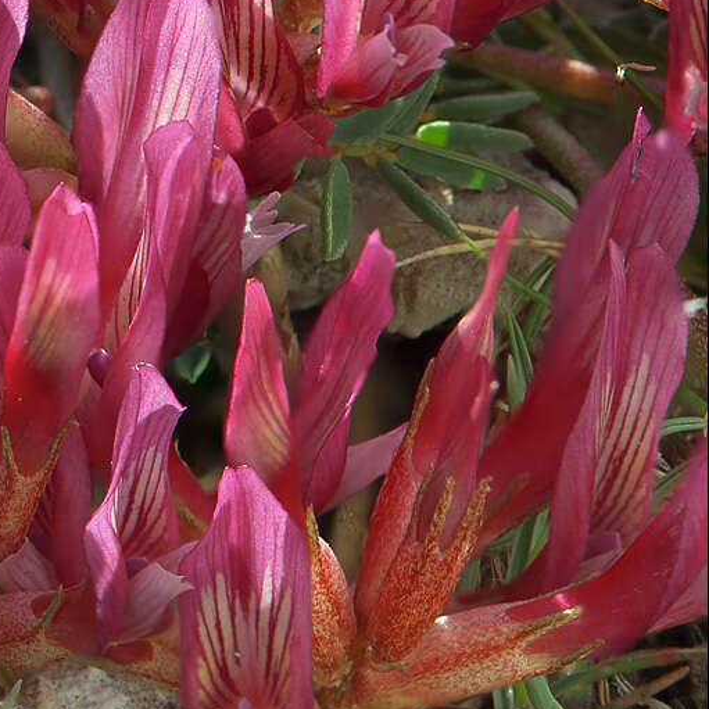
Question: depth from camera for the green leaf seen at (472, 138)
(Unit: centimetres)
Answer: about 13.0 centimeters

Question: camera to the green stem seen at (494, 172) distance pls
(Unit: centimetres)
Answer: about 12.8 centimeters

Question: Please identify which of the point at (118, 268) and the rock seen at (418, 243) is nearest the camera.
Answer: the point at (118, 268)

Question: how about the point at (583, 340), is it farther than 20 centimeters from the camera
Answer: no

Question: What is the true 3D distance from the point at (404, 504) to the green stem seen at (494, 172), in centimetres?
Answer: about 2.5 centimeters

